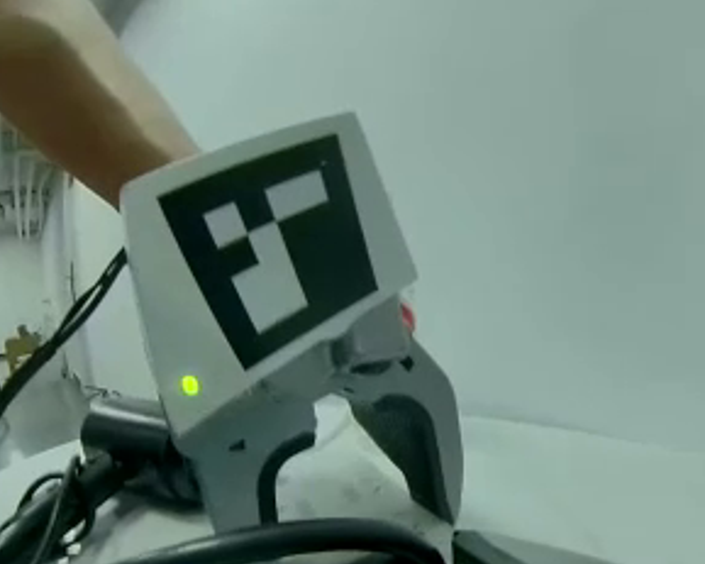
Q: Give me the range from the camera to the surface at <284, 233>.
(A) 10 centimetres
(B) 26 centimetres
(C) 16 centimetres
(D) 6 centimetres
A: A
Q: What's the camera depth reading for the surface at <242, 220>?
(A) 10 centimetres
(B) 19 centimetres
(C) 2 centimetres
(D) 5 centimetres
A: A
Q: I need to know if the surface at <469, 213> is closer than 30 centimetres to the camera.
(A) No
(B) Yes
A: A
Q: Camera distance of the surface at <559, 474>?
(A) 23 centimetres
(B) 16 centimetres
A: A
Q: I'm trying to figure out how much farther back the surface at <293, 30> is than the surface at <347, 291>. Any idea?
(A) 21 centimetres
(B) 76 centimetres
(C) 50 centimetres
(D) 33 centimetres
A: C
